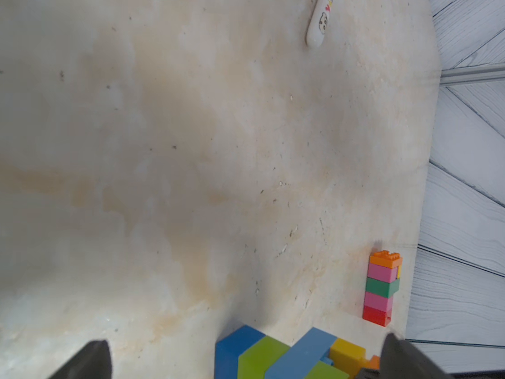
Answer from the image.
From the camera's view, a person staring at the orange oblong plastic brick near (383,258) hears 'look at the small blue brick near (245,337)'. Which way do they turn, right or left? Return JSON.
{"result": "left"}
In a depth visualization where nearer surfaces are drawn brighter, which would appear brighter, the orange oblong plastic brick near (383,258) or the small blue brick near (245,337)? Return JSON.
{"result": "the small blue brick"}
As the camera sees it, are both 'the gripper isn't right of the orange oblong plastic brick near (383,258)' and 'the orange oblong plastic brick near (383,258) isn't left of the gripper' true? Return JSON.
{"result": "yes"}
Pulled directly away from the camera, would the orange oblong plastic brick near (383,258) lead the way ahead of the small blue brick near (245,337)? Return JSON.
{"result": "yes"}
